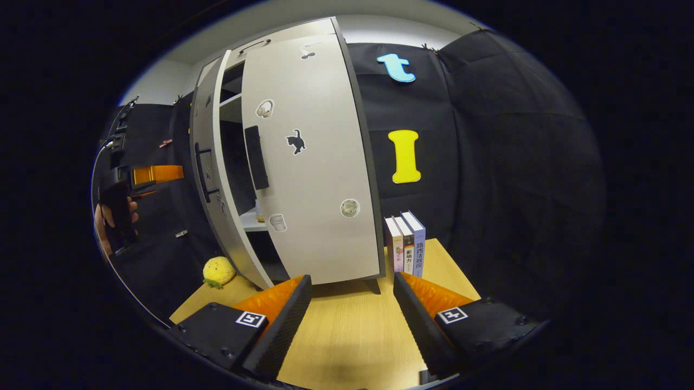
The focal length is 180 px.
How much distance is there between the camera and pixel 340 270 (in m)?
0.431

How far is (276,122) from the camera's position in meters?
0.306

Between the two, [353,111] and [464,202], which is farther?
[464,202]

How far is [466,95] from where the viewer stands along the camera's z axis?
0.572 metres

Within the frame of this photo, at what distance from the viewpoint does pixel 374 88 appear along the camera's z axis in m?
0.682

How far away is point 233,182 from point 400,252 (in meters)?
0.660

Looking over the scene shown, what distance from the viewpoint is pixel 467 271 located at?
2.609 feet

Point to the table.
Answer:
(347, 336)

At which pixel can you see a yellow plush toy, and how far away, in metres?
(218, 271), 0.549 metres

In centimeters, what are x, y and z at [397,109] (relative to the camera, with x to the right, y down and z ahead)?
(24.2, -49.8, 71.6)

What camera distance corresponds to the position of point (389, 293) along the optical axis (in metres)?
0.497

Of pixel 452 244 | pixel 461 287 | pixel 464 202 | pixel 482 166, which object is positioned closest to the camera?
pixel 461 287

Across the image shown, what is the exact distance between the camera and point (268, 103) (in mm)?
293

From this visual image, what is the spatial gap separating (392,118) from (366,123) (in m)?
0.500

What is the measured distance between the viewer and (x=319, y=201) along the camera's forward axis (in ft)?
1.200

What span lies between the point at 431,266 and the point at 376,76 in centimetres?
104.9

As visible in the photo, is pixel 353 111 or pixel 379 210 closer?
pixel 353 111

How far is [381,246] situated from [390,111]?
0.691 meters

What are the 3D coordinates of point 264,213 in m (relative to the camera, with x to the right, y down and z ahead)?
(-0.187, 0.036, 0.360)

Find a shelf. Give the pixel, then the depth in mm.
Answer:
(250, 220), 498 mm
